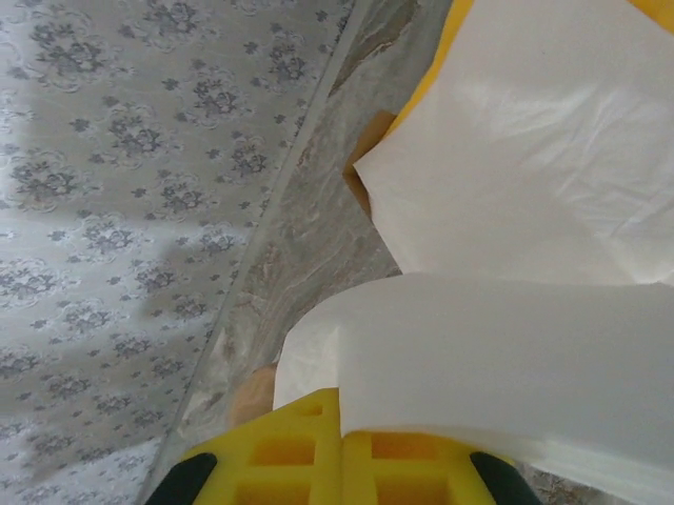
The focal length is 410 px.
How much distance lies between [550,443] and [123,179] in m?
0.432

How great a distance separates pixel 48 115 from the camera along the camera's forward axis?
0.336 metres

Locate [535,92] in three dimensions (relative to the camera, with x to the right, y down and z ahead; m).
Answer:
(0.124, -0.101, 0.256)

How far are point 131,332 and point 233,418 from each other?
28.3 cm

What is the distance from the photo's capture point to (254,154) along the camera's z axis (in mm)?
484

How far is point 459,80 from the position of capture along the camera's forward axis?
0.292 m

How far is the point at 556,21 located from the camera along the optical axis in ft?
0.772

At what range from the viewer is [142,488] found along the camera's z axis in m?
0.774

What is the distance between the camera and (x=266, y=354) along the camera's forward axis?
511 mm

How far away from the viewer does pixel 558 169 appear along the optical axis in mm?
251

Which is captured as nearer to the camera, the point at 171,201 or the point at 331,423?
the point at 331,423

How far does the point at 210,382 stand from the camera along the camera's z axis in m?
0.600

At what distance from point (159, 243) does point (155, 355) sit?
0.651 ft

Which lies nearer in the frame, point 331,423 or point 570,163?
point 331,423

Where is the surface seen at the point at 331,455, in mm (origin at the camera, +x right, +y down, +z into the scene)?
(-1, 31, 63)

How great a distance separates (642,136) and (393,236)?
6.55 inches

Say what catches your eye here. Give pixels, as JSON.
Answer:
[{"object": "white napkin", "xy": [506, 348]}]
